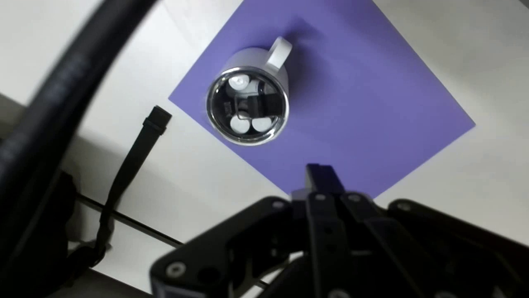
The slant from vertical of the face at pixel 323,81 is 90 degrees.
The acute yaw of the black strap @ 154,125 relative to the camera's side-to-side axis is 56 degrees.
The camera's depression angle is 61 degrees.
